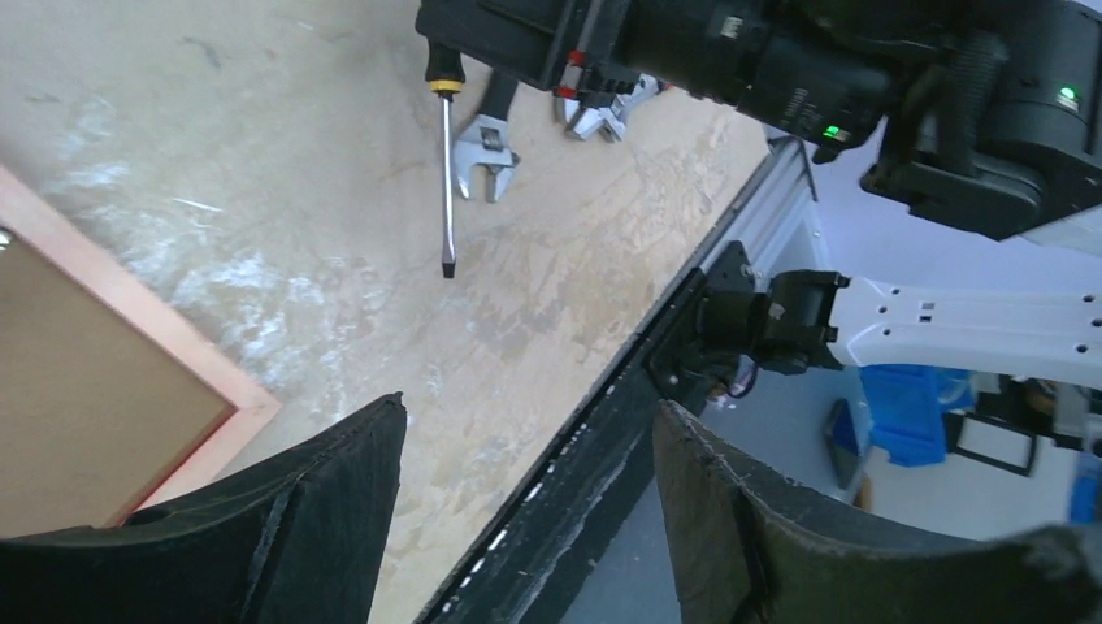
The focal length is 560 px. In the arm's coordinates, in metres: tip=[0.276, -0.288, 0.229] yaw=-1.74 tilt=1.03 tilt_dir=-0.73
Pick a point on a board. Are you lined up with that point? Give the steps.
Board: pixel (77, 390)
Going straight down, the gripper lands at: (283, 351)
Error right in the image ≈ -0.087 m
Error up in the image ≈ -0.013 m
Image right, in the arm's axes = (cos(yaw), sin(yaw)) = (cos(-1.74), sin(-1.74)) = (-0.168, -0.986)
Image up, in the arm's axes = (-sin(yaw), cos(yaw)) = (0.986, -0.168)
Move = error right × image right + error up × image up = -0.087 × (-0.168, -0.986) + (-0.013) × (0.986, -0.168) = (0.002, 0.088) m
New position = tip + move = (0.276, -0.288) + (0.002, 0.088) = (0.278, -0.200) m
Length of the move = √(0.002² + 0.088²) = 0.088 m
Lined up (within 0.02 m)? 0.088 ≥ 0.02, so no
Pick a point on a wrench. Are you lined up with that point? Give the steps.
Wrench: pixel (487, 150)
Going straight down, the gripper lands at: (283, 351)
Error right in the image ≈ 0.125 m
Error up in the image ≈ 0.129 m
Image right, in the arm's axes = (cos(yaw), sin(yaw)) = (cos(-1.74), sin(-1.74)) = (-0.168, -0.986)
Image up, in the arm's axes = (-sin(yaw), cos(yaw)) = (0.986, -0.168)
Move = error right × image right + error up × image up = 0.125 × (-0.168, -0.986) + 0.129 × (0.986, -0.168) = (0.106, -0.145) m
New position = tip + move = (0.276, -0.288) + (0.106, -0.145) = (0.382, -0.433) m
Length of the move = √(0.106² + (-0.145)²) = 0.180 m
Lined up (within 0.02 m)? 0.180 ≥ 0.02, so no
